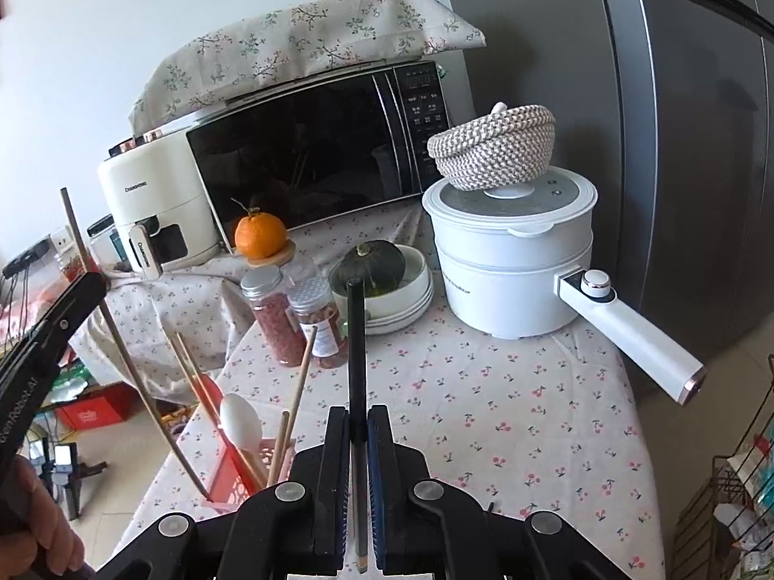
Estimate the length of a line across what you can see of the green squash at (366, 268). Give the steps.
Real size ≈ 10.4 cm
Edges: (335, 268), (405, 268)
Size in pixels = 405 − 335 = 70 px
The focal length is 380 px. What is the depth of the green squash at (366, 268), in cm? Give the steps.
Distance from the camera = focal length × real size ÷ size in pixels = 380 × 10.4 ÷ 70 = 56.5 cm
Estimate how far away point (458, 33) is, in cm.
44.9
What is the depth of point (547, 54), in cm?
46.2
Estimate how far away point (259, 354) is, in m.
0.60
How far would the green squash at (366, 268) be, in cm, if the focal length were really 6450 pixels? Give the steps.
Distance from the camera = focal length × real size ÷ size in pixels = 6450 × 10.4 ÷ 70 = 958.3 cm
